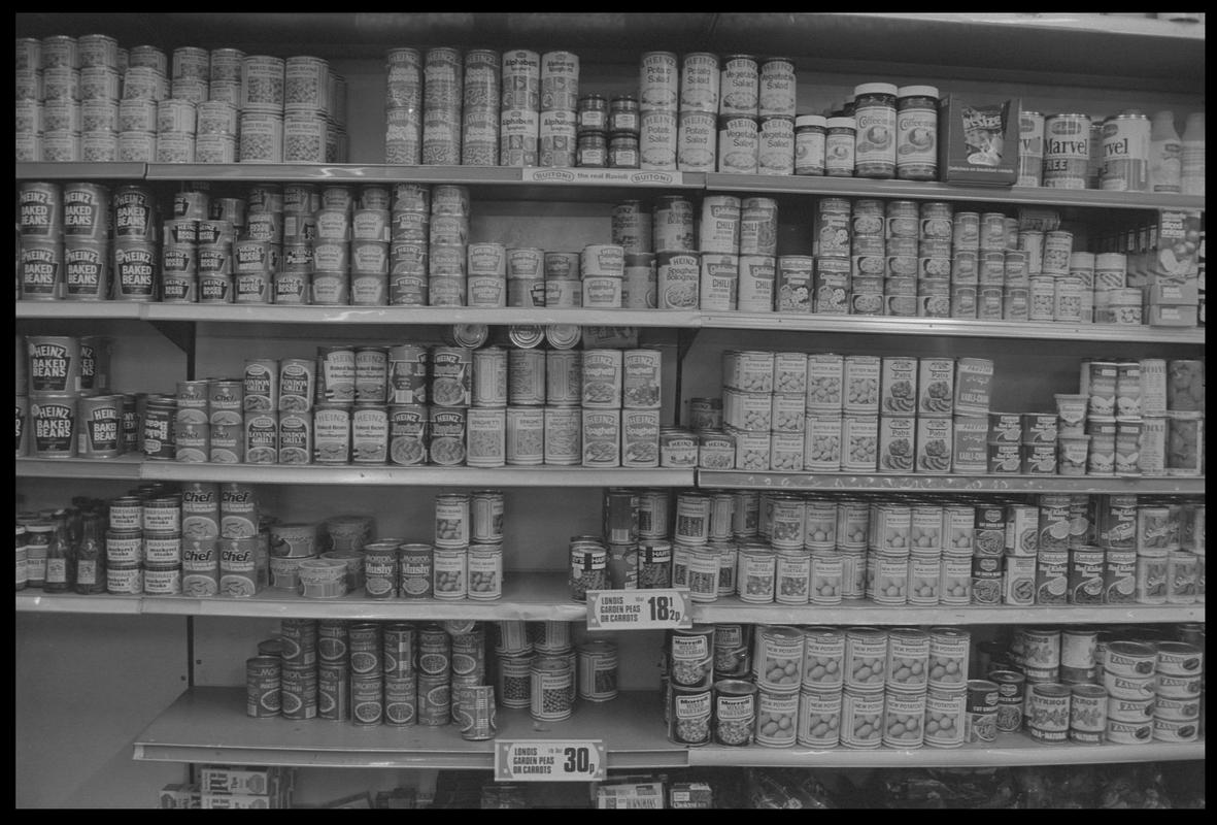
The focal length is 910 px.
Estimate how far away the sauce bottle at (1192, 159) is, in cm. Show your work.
Edges: (1193, 113), (1192, 195)
Real size: about 24.3 cm
Size in the image = sqrt((1193 - 1192)^2 + (195 - 113)^2) = 82 px
Depth = focal length * real size / size in the image = 910 * 24.3 / 82 = 269.7 cm
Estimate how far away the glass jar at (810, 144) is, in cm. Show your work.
Edges: (811, 114), (809, 175)
Real size: about 17.0 cm
Size in the image = sqrt((811 - 809)^2 + (175 - 114)^2) = 61 px
Depth = focal length * real size / size in the image = 910 * 17.0 / 61 = 253.6 cm
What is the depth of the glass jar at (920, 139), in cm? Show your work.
Edges: (919, 85), (916, 181)
Real size: about 26.5 cm
Size in the image = sqrt((919 - 916)^2 + (181 - 85)^2) = 96 px
Depth = focal length * real size / size in the image = 910 * 26.5 / 96 = 251.2 cm
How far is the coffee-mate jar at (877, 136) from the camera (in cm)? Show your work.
Edges: (876, 82), (876, 178)
Real size: about 26.6 cm
Size in the image = 178 - 82 = 96 px
Depth = focal length * real size / size in the image = 910 * 26.6 / 96 = 252.1 cm
